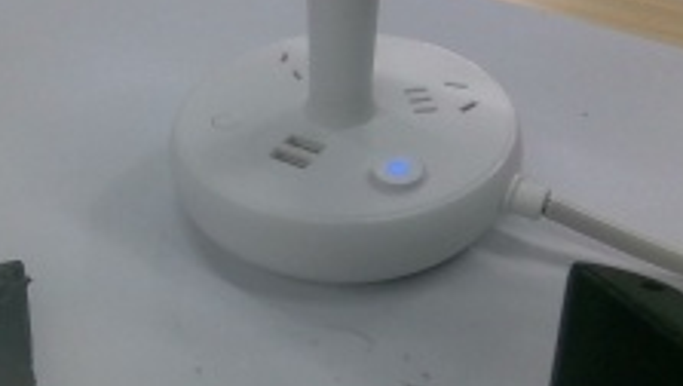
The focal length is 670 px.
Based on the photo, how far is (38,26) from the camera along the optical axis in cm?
34.6

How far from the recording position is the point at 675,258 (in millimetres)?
208

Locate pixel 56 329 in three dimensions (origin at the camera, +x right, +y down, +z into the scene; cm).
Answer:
(-8.7, 4.1, 19.1)

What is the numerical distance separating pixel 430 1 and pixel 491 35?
0.04 m

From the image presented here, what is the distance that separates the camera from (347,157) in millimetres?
209

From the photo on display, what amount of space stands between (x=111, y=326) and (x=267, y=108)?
0.09 metres

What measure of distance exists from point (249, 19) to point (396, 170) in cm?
17.9

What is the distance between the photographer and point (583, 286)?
8.8 centimetres

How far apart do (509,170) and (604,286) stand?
13.0 cm

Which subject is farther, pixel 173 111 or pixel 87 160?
pixel 173 111

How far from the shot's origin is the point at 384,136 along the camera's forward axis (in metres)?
0.22

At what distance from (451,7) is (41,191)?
8.64 inches

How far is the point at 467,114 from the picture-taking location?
0.23 metres

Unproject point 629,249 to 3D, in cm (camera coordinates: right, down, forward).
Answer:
(8.3, 1.7, 20.9)

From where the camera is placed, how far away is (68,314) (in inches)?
7.71

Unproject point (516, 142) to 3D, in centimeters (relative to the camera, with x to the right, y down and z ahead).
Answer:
(5.3, -1.5, 21.9)

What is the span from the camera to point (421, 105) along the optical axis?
0.23 m

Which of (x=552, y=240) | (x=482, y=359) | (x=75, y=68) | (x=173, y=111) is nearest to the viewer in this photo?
(x=482, y=359)

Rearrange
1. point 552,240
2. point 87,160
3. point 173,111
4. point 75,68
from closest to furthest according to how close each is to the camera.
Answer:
point 552,240 < point 87,160 < point 173,111 < point 75,68

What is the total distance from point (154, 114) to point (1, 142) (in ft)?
0.22

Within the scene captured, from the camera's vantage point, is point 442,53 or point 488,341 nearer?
point 488,341

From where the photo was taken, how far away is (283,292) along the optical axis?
20.6 cm

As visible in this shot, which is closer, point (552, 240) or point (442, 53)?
point (552, 240)
